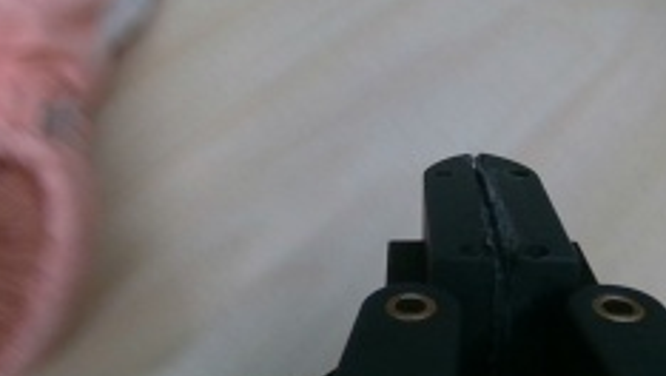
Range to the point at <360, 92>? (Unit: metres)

Around 0.189 meters.

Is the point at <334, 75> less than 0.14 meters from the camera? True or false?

False.

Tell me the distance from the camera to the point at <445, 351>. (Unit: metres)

Around 0.065 meters.

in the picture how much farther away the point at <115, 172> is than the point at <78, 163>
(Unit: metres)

Around 0.044 meters.

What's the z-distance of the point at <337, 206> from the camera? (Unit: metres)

Around 0.173 meters.

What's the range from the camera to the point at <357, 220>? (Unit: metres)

Around 0.171 meters.

